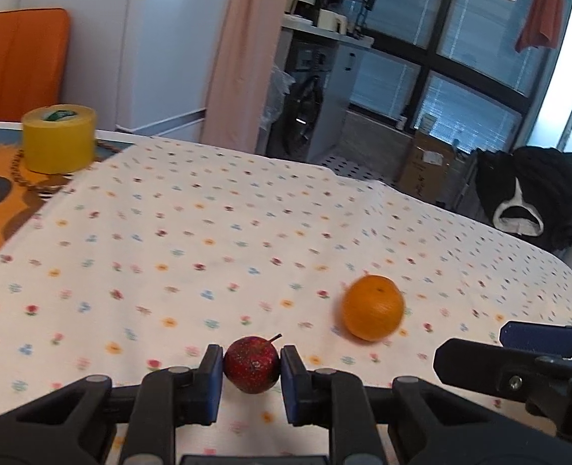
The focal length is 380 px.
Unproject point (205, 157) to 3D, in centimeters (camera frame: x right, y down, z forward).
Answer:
(-9.0, -8.6, 41.4)

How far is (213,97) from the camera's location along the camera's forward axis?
1.074 m

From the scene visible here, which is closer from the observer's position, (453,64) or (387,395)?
(387,395)

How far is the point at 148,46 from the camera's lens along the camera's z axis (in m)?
0.750

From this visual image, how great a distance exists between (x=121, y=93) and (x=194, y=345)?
30.51 inches

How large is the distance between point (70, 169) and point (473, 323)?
39.4cm

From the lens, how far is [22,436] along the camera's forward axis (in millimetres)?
52

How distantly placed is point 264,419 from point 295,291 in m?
0.102

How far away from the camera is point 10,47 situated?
67.6 cm

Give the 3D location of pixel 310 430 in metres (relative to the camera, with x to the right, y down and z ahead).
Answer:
(0.014, 0.100, 0.172)

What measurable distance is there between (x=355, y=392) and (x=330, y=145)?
105.30 inches

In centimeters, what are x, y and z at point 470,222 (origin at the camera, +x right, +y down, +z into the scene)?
(25.8, -1.9, 48.1)

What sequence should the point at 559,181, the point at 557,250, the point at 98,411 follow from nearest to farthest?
1. the point at 98,411
2. the point at 559,181
3. the point at 557,250

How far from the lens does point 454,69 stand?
2.324 metres

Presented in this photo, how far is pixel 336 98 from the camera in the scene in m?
2.314

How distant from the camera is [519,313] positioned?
1.017ft

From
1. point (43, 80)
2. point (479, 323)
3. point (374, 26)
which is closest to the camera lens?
point (479, 323)

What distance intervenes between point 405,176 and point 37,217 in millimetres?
2428

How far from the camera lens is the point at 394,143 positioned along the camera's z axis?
2626 mm

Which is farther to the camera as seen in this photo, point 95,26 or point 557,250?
point 557,250

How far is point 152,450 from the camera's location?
0.194 ft

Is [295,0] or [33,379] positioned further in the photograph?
[295,0]

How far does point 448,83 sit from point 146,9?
92.88 inches
